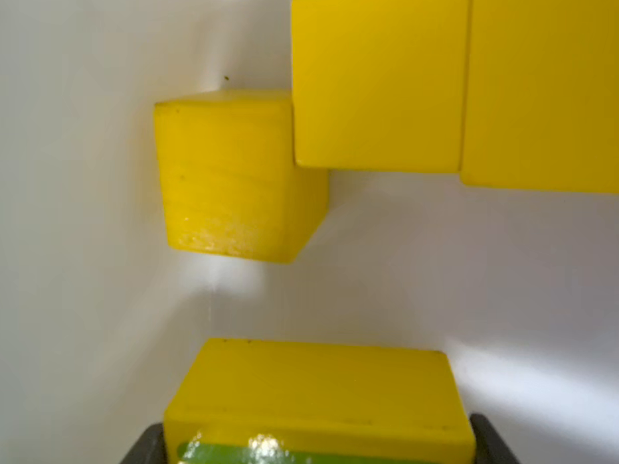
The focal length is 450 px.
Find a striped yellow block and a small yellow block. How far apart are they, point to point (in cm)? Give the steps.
Striped yellow block: pixel (323, 443), depth ≈ 7.9 cm
Small yellow block: pixel (576, 45), depth ≈ 6.9 cm
Offset in the image plane ≈ 7.3 cm
Depth offset = 7.9 − 6.9 = 1.0 cm
Total distance = √(offset in the image plane² + depth offset²) = √(7.3² + 1.0²) = 7.4 cm
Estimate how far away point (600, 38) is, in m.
0.07
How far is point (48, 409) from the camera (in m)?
0.10
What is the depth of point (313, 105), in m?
0.08
